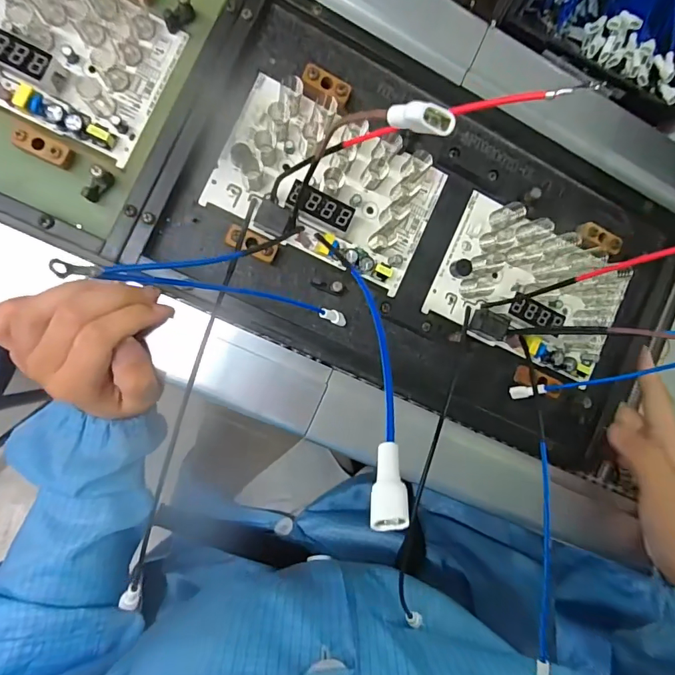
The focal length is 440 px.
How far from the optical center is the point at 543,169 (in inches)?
12.02

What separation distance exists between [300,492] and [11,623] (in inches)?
10.48

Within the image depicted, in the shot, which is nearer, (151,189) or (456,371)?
(151,189)

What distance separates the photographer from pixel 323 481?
0.512 m

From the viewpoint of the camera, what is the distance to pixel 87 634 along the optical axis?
30.0cm

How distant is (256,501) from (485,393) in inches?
11.34

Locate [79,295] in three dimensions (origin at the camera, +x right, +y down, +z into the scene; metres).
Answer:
(-0.137, -0.023, 0.237)

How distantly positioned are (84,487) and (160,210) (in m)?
0.183

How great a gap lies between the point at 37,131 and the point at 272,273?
0.151 meters

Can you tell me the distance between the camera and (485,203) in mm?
299

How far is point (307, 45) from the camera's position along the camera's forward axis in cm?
27.6

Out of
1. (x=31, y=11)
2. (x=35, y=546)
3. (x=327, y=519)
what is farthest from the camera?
(x=327, y=519)

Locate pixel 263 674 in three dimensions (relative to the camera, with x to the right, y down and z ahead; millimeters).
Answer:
(-35, 159, 214)

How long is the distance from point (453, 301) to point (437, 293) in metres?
0.013

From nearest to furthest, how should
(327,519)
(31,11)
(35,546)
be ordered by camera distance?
(31,11)
(35,546)
(327,519)

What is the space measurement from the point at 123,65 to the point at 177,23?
0.041 meters

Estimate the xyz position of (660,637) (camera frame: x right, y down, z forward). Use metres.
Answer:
(0.201, 0.186, 0.274)

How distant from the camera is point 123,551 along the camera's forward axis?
352 millimetres

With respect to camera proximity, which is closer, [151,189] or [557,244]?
[151,189]

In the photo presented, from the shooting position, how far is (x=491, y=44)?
28.5 centimetres

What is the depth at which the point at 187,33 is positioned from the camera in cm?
26.7

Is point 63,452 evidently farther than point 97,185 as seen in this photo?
Yes

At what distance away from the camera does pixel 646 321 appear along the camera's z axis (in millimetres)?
308
